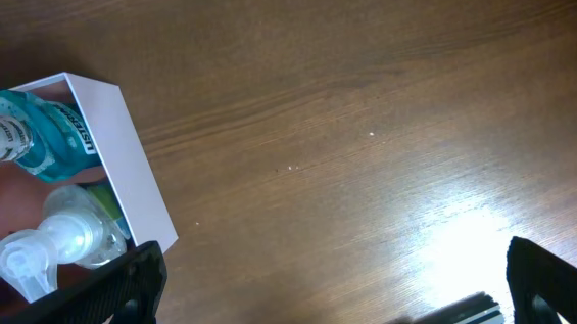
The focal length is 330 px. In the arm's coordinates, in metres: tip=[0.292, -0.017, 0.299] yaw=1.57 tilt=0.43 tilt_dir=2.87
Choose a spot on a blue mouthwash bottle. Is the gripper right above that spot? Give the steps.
Blue mouthwash bottle: at (46, 143)
Where the gripper would land: (293, 163)
Gap right in the picture ≈ -0.189 m
Gap up in the picture ≈ 0.027 m
Picture right, in the arm's axes = (cos(yaw), sin(yaw)) = (cos(1.57), sin(1.57)) = (0.001, 1.000)
Picture up, in the arm's axes = (-sin(yaw), cos(yaw)) = (-1.000, 0.001)
Move = gap right × picture right + gap up × picture up = -0.189 × (0.001, 1.000) + 0.027 × (-1.000, 0.001) = (-0.027, -0.189) m
Target = tip + move = (0.292, -0.017) + (-0.027, -0.189) = (0.265, -0.206) m
Distance to move = √((-0.027)² + (-0.189)²) = 0.191 m
Lined up (within 0.02 m)? 0.191 ≥ 0.02, so no
